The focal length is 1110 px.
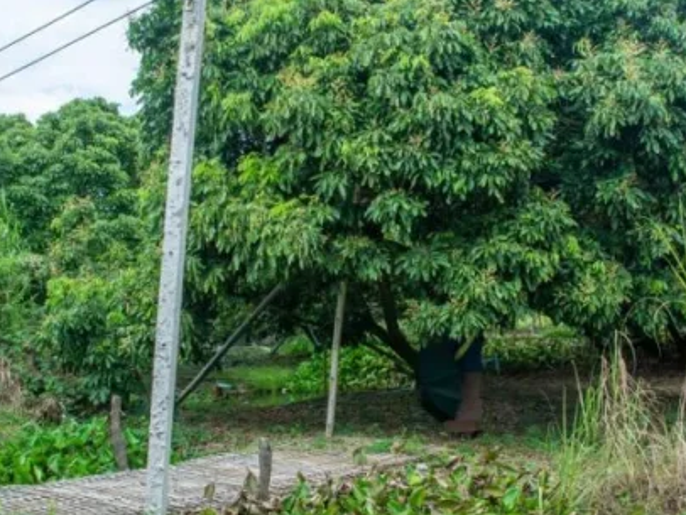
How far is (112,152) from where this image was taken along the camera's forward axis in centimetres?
1907

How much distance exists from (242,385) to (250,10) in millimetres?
7307

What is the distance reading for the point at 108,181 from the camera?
738 inches

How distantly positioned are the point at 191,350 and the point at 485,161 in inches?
150

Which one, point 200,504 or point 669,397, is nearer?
point 200,504

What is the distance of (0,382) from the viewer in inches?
448

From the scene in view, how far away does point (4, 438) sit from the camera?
10102mm

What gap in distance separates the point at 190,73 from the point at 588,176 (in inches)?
257

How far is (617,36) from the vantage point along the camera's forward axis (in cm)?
1136

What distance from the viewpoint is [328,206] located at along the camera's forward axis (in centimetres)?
1022

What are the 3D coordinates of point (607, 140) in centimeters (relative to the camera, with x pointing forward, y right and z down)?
(1082, 256, -113)

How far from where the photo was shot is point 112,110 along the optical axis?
67.0ft

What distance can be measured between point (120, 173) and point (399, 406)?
759cm

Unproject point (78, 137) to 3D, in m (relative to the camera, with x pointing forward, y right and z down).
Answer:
(18.94, -4.44, -2.00)

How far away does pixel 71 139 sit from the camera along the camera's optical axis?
18.7 metres

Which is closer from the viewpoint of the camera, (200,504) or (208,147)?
(200,504)

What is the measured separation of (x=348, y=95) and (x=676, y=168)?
10.5 feet

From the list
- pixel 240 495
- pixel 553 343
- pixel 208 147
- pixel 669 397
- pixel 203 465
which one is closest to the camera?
pixel 240 495

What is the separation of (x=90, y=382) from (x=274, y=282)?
7.22ft

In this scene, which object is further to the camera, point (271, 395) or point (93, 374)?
point (271, 395)

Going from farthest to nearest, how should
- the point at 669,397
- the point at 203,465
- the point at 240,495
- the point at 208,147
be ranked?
the point at 669,397
the point at 208,147
the point at 203,465
the point at 240,495

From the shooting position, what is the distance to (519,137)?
10.2 meters

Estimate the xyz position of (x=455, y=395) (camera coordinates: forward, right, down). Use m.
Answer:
(11.93, 1.22, 1.50)
